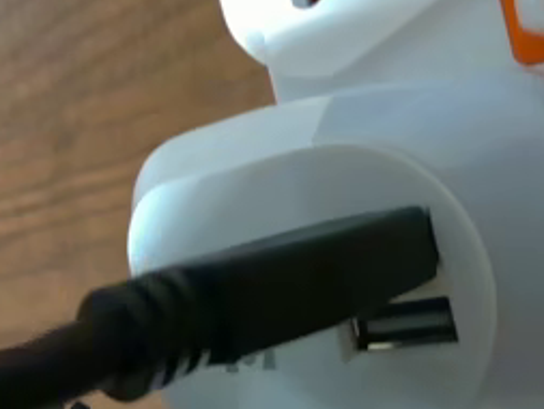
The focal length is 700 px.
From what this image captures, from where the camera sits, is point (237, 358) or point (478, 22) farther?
point (478, 22)

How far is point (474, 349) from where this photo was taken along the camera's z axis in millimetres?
75

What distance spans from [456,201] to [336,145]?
1.5cm

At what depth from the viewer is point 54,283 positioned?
201mm

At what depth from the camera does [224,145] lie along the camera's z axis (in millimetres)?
90

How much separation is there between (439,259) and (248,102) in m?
0.090

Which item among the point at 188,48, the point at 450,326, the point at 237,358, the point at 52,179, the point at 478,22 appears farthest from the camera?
the point at 52,179

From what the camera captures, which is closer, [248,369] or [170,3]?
[248,369]

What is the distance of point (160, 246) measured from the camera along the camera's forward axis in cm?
9.3

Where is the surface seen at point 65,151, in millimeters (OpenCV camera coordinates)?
(-55, -14, 192)

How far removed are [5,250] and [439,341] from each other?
0.544 feet

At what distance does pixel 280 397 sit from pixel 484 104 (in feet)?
0.142

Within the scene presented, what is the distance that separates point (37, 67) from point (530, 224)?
156mm

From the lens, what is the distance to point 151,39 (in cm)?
17.0

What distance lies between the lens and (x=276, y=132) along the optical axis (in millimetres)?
86

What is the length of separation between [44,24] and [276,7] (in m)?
0.099

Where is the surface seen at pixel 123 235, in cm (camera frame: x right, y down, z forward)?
(-3.8, 0.8, 18.4)

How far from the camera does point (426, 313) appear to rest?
0.078 meters

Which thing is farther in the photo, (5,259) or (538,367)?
(5,259)

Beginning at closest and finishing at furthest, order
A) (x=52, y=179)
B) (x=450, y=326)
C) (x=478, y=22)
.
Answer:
(x=450, y=326), (x=478, y=22), (x=52, y=179)

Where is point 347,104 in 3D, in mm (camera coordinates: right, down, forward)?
(9, -12, 84)

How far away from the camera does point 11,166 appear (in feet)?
0.672

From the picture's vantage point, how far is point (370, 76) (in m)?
0.110
